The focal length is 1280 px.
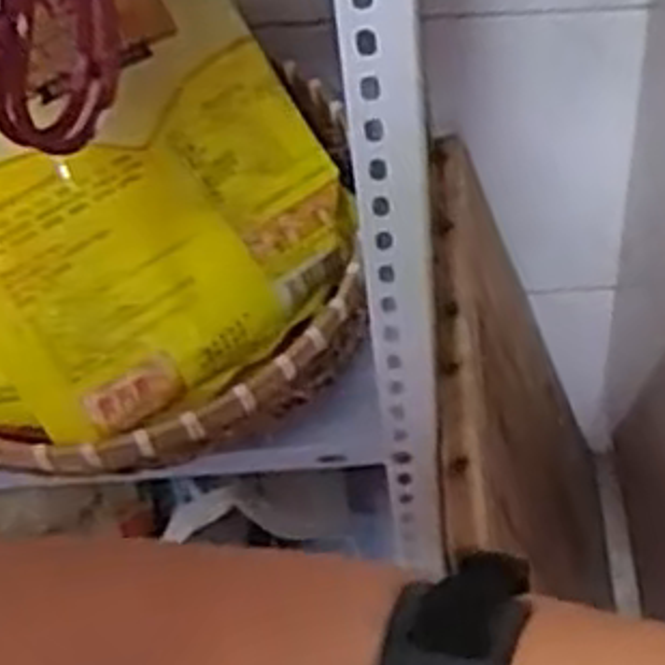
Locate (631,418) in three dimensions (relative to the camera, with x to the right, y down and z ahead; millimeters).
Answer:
(296, 84, 1242)

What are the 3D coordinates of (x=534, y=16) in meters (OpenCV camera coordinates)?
(0.148, -0.226, 0.947)

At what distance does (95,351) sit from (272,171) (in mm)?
159

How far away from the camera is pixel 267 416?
781mm

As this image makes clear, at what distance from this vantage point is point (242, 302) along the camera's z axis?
78.5 centimetres

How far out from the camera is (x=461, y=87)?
39.77 inches

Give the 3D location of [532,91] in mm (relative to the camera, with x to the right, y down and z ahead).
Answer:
(156, -184, 1005)

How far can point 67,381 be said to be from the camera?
74.9 cm

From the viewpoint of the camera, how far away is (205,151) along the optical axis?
2.631 ft

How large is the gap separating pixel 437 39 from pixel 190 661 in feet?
2.319

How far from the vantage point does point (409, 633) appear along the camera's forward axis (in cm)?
34.3

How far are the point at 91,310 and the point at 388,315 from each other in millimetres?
166

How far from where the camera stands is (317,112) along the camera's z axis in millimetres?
873

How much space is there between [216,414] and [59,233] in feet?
0.431

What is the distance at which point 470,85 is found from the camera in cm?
100.8

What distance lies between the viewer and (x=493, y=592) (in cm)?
35.9

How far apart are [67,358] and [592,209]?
51.7cm

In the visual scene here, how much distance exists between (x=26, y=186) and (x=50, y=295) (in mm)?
62
